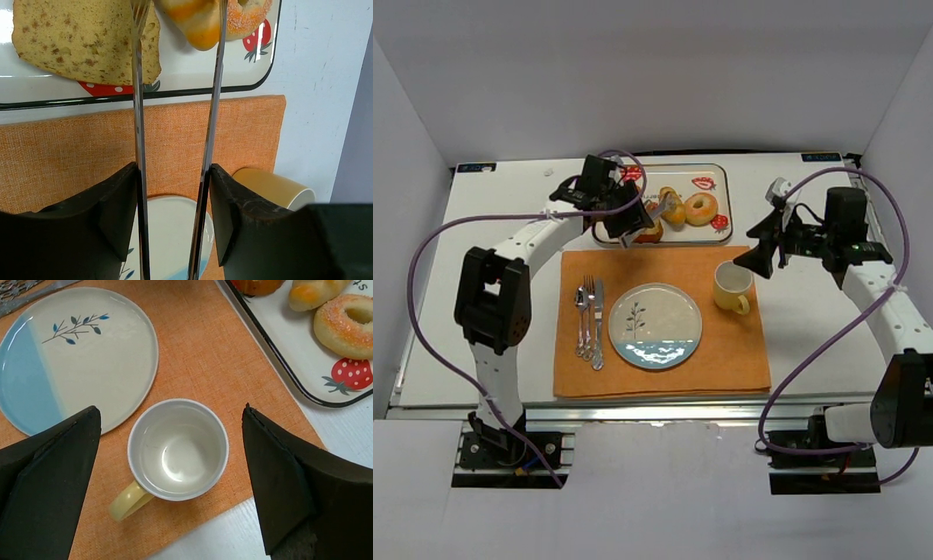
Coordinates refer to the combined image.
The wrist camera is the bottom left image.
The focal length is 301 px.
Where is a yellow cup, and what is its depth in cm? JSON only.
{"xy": [177, 449], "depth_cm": 32.6}
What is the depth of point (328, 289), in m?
0.354
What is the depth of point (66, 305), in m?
0.405
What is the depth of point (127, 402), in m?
0.353
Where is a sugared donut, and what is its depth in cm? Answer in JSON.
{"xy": [358, 324], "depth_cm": 34.2}
